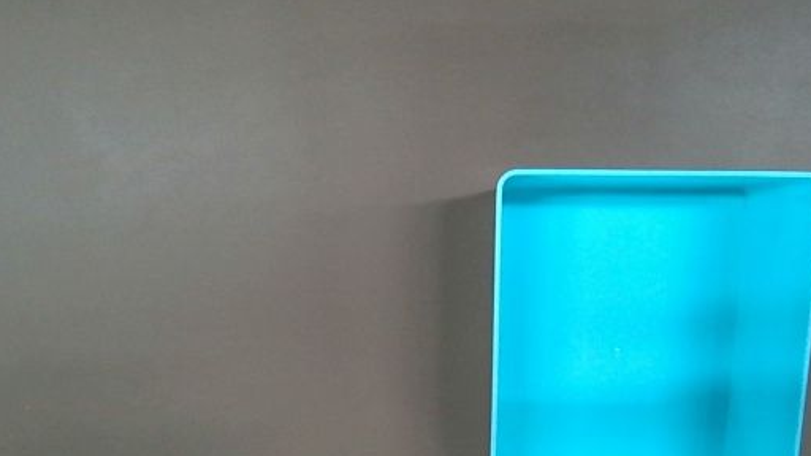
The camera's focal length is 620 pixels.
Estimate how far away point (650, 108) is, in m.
0.530
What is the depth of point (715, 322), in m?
0.555
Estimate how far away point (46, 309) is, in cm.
57.3
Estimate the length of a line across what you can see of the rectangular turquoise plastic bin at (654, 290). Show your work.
True size ≈ 25.0 cm
Edge pixels: (495, 368), (807, 375)
Size in pixels = √((807 - 495)² + (375 - 368)²) = 312 px
